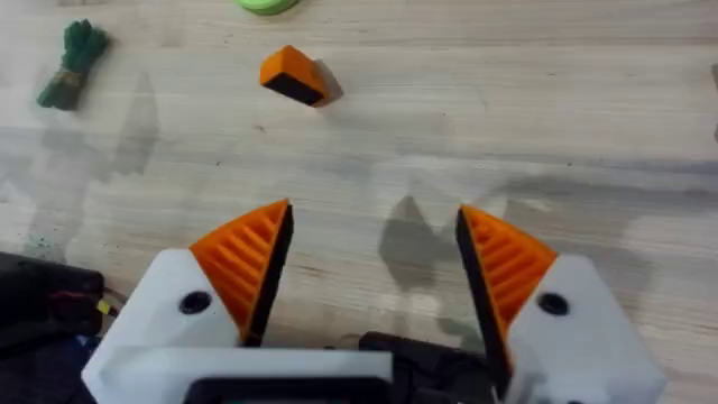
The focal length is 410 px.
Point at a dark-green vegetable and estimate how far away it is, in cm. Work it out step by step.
Location: (68, 65)
Opposite edges: (58, 109), (91, 24)
Apparent size = √((91 - 58)² + (109 - 24)²) = 91 px
True size ≈ 9.8 cm
Depth = focal length × true size / apparent size = 410 × 9.8 / 91 = 44.2 cm
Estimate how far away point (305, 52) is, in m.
0.369
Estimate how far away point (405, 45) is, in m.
0.342
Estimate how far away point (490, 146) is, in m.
0.324
